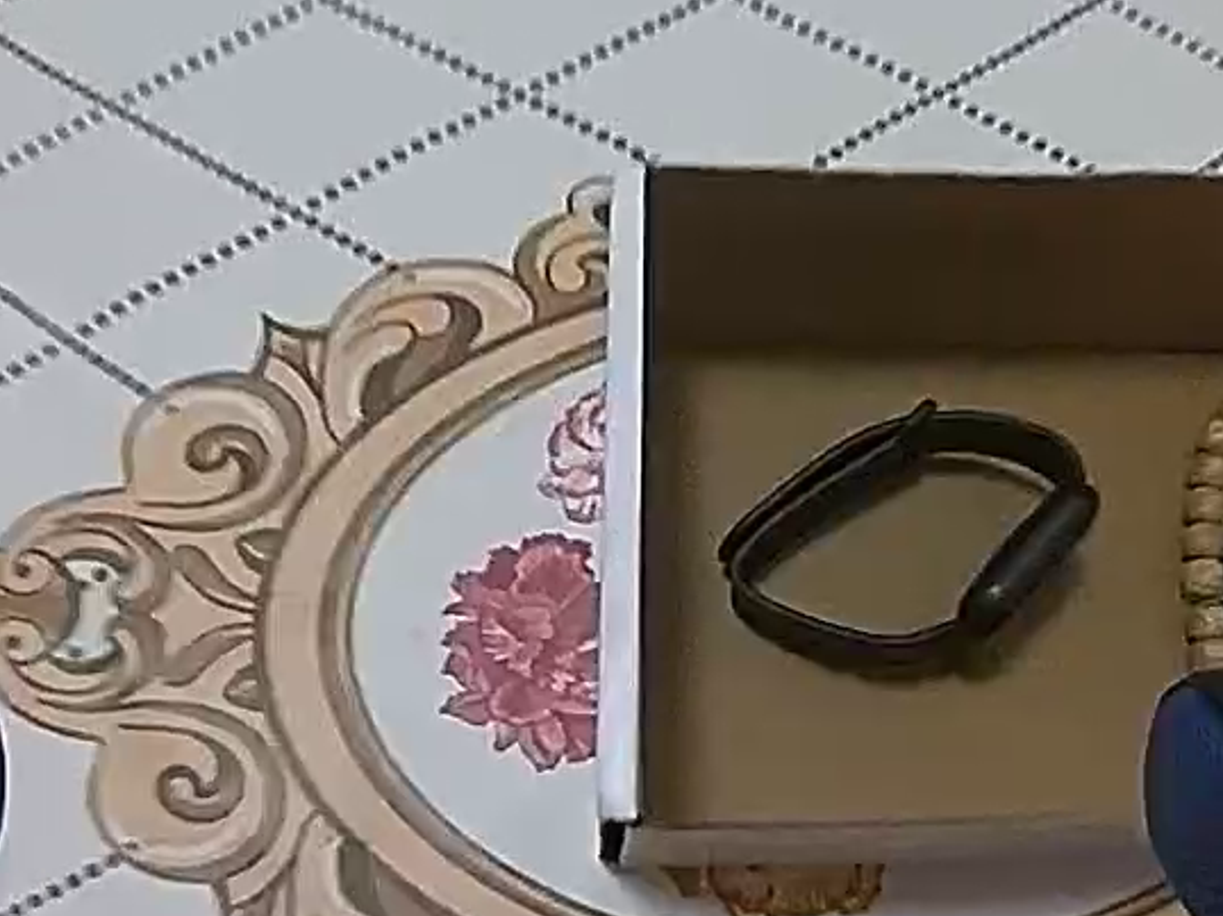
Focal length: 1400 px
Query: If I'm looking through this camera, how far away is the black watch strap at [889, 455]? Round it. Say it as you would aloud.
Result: twenty-seven centimetres
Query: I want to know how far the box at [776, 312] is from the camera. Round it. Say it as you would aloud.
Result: twenty-nine centimetres
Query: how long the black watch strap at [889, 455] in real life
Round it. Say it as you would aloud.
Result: seven centimetres
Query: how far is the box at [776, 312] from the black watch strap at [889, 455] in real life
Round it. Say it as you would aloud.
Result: four centimetres
